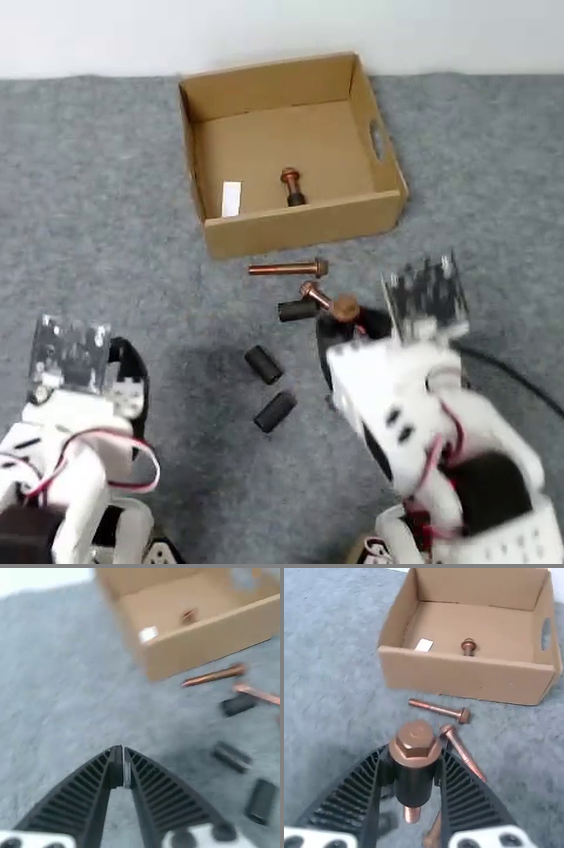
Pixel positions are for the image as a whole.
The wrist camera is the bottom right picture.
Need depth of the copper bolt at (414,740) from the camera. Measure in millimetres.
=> 110 millimeters
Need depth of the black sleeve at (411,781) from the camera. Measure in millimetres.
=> 118 millimeters
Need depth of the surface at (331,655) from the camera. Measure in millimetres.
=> 375 millimeters
